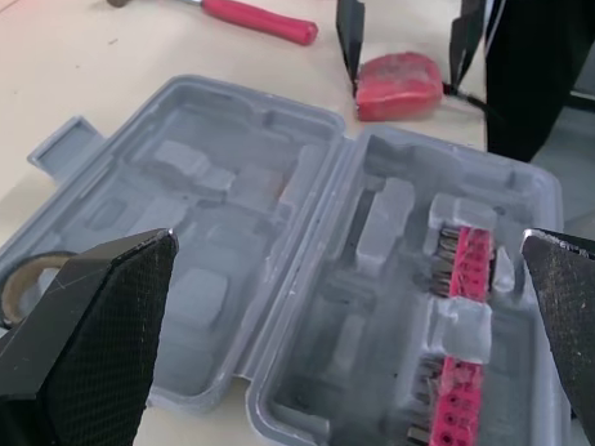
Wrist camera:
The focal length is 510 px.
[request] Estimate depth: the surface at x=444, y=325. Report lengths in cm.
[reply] That's 23 centimetres.
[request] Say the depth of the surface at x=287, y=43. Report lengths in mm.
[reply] It's 402 millimetres away.
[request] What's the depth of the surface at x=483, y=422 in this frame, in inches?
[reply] Looks like 8 inches.
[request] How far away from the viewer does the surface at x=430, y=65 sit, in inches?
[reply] Its depth is about 14 inches.
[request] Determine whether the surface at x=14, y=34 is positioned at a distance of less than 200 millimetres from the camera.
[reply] No
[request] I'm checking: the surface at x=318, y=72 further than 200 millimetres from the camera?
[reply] Yes
